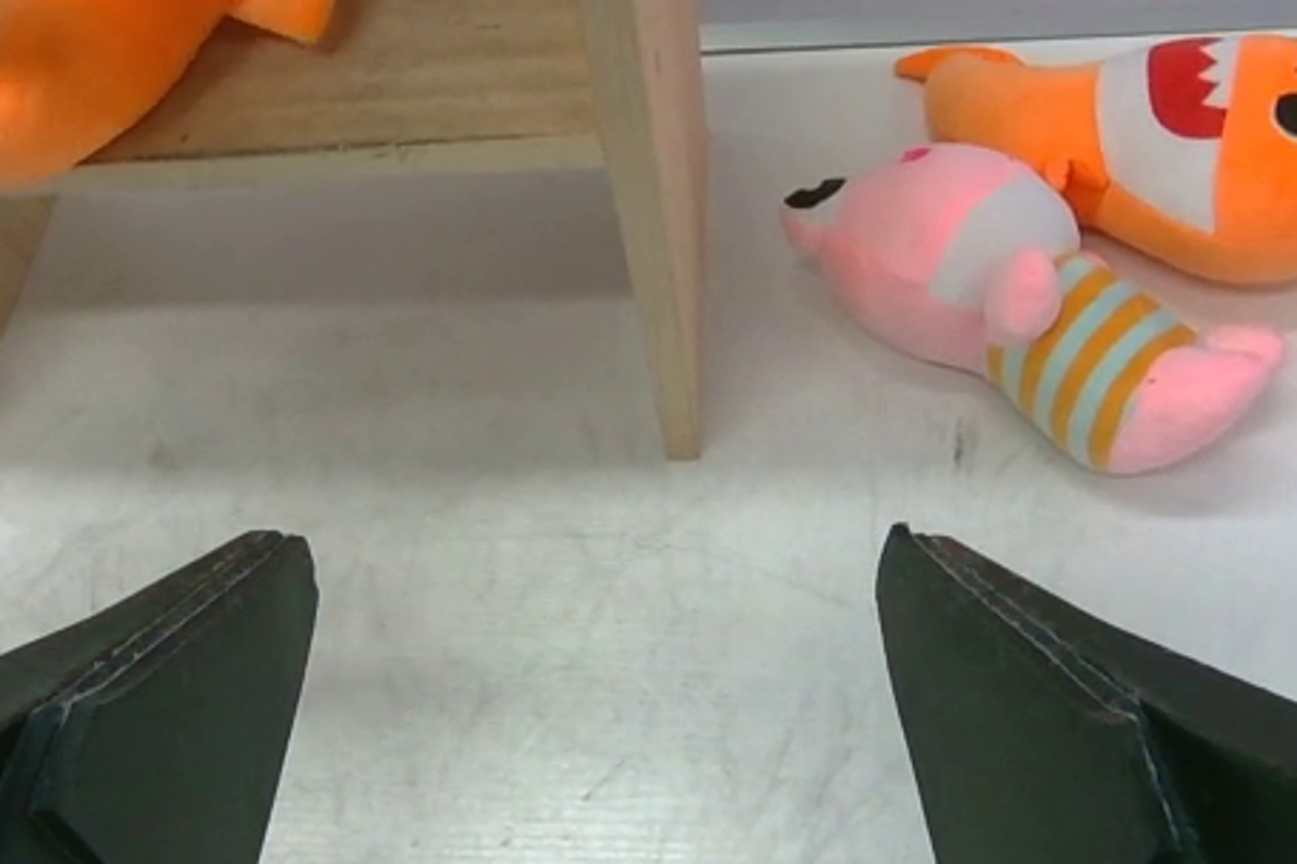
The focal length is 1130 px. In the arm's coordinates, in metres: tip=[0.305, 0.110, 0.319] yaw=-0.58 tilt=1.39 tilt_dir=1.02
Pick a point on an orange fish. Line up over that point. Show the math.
Orange fish: pixel (1238, 158)
Where the gripper would land: (732, 861)
Gap right in the image ≈ 0.224 m
Gap up in the image ≈ 0.247 m
Image right, in the arm's axes = (cos(yaw), sin(yaw)) = (cos(-0.58), sin(-0.58)) = (0.836, -0.548)
Image up, in the arm's axes = (-sin(yaw), cos(yaw)) = (0.548, 0.836)
Move = gap right * image right + gap up * image up = 0.224 * (0.836, -0.548) + 0.247 * (0.548, 0.836) = (0.323, 0.084) m
Goal = tip + move = (0.305, 0.110) + (0.323, 0.084) = (0.628, 0.194) m
Length of the move = sqrt(0.323^2 + 0.084^2) = 0.334 m
Lined up before the move (within 0.02 m)? 0.334 >= 0.02, so no
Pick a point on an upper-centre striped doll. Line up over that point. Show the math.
Upper-centre striped doll: pixel (953, 252)
Where the gripper would land: (732, 861)
Gap right in the image ≈ 0.107 m
Gap up in the image ≈ 0.216 m
Image right, in the arm's axes = (cos(yaw), sin(yaw)) = (cos(-0.58), sin(-0.58)) = (0.836, -0.548)
Image up, in the arm's axes = (-sin(yaw), cos(yaw)) = (0.548, 0.836)
Move = gap right * image right + gap up * image up = 0.107 * (0.836, -0.548) + 0.216 * (0.548, 0.836) = (0.208, 0.122) m
Goal = tip + move = (0.305, 0.110) + (0.208, 0.122) = (0.513, 0.232) m
Length of the move = sqrt(0.208^2 + 0.122^2) = 0.241 m
Lined up before the move (within 0.02 m)? 0.241 >= 0.02, so no
